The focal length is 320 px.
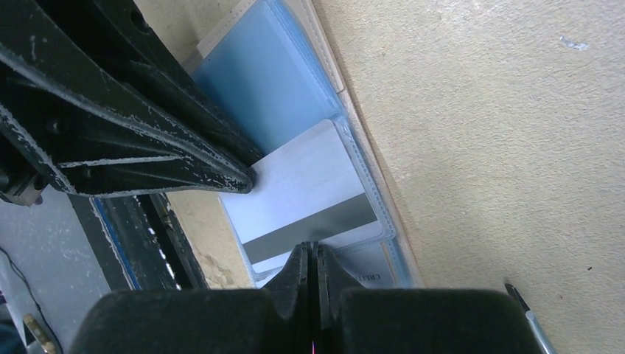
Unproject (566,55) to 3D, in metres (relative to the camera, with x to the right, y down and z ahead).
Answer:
(0.077, -0.039, 0.098)

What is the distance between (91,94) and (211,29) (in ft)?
0.277

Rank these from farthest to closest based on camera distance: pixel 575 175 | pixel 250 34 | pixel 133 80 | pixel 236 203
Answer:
pixel 236 203 > pixel 250 34 > pixel 133 80 > pixel 575 175

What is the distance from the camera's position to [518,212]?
115mm

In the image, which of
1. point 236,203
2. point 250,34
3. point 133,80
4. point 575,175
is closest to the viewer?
point 575,175

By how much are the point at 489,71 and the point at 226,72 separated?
0.121 m

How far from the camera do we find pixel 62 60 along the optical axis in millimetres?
98

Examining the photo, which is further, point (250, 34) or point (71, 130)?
point (250, 34)

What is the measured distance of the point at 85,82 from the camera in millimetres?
103

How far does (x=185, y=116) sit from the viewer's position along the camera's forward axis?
14.0 centimetres

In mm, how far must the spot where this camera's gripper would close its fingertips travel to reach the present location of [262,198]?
36

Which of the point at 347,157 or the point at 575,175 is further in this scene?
the point at 347,157

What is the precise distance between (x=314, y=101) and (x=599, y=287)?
0.127 meters

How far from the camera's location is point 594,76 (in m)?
0.096

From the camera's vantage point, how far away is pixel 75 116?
0.423 feet

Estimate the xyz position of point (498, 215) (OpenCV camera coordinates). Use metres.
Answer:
(0.068, 0.013, 0.119)

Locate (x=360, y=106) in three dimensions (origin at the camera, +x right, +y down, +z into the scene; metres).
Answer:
(0.018, -0.032, 0.137)

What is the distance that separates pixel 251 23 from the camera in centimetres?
15.3

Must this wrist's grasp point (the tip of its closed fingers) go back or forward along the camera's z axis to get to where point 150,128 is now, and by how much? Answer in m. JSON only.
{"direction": "back", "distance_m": 0.026}

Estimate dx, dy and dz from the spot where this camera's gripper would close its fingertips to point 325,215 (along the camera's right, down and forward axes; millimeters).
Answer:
(5, -10, 3)

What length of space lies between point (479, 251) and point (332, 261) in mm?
61

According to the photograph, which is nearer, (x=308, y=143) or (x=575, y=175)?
(x=575, y=175)

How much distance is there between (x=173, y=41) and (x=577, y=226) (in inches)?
8.51

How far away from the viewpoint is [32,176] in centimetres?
13.3

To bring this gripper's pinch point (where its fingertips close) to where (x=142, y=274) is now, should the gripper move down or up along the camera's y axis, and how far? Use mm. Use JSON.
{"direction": "down", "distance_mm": 55}

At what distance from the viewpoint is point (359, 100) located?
0.137 metres
